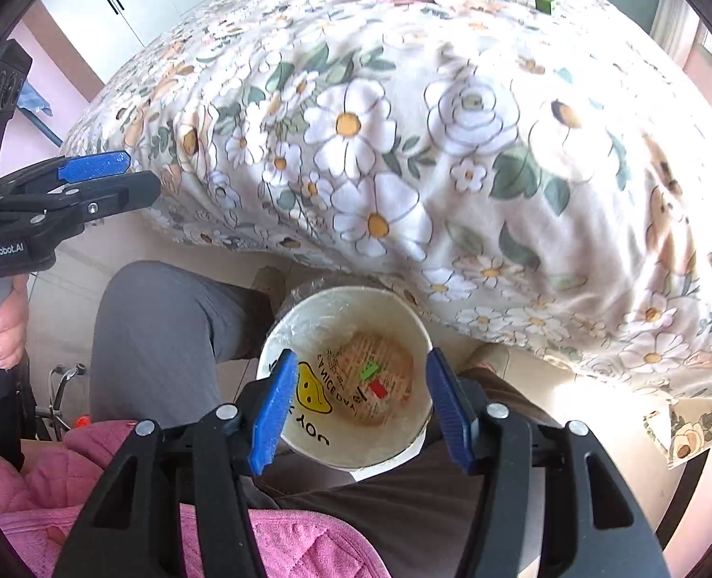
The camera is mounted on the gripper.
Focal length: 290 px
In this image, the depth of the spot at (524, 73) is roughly 13.8 centimetres.
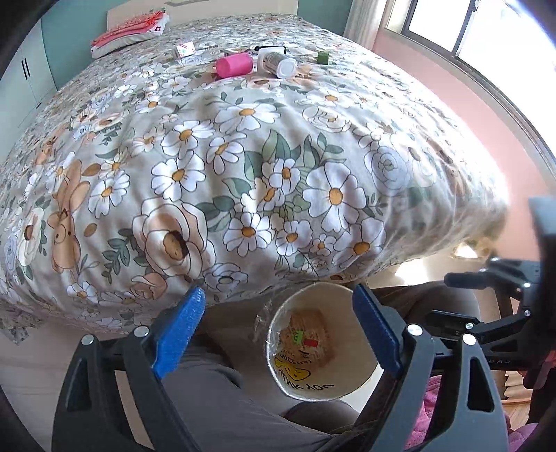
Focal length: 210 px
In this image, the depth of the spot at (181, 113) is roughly 26.0 centimetres.
